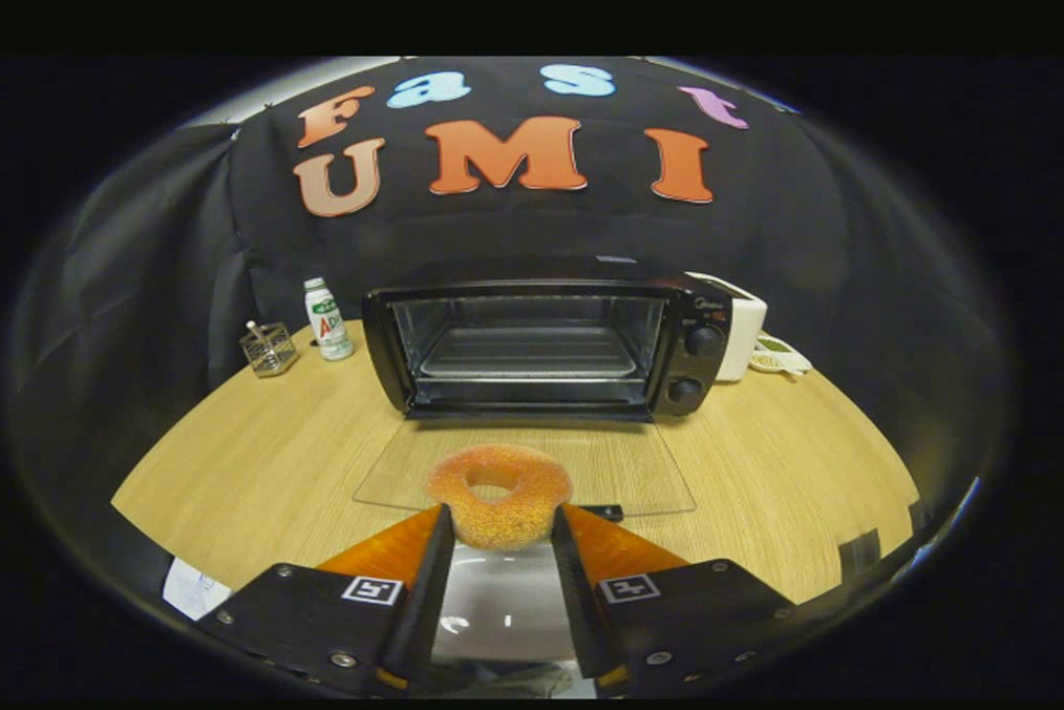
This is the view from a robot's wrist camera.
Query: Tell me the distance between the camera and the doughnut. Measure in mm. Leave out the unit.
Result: 135
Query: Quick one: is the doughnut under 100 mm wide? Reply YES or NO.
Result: YES.
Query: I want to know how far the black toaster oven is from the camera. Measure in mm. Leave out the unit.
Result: 472
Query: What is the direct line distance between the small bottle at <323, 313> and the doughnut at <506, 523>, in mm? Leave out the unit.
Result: 577
